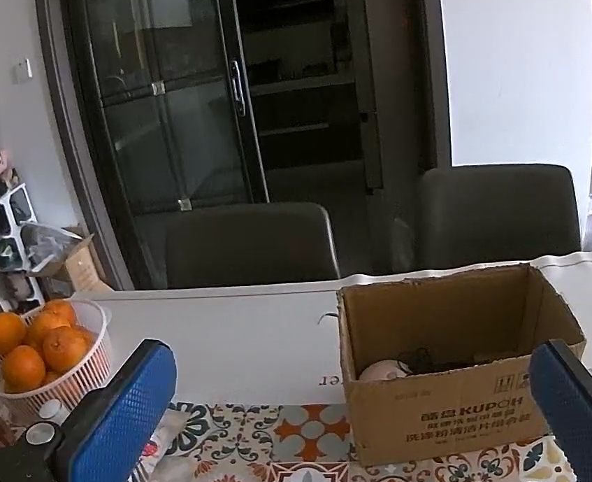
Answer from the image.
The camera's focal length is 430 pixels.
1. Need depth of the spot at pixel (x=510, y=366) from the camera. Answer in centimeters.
33.6
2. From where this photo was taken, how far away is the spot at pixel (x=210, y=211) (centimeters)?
88.1
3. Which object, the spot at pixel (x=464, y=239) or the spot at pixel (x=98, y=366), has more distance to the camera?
spot at pixel (x=464, y=239)
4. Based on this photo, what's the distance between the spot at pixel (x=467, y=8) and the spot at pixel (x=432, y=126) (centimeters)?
44.6
